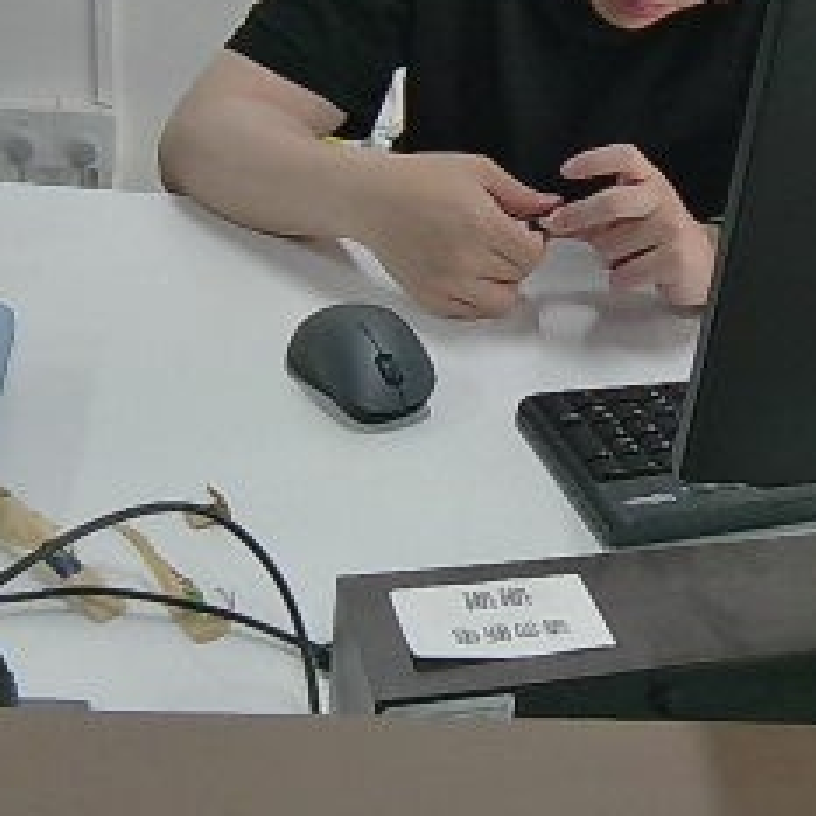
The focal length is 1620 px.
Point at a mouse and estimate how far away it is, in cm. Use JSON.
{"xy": [351, 355], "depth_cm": 90.7}
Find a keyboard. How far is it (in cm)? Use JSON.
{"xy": [600, 443], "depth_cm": 87.4}
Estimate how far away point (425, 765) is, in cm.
50.3
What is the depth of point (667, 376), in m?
0.991
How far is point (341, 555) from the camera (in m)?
0.781
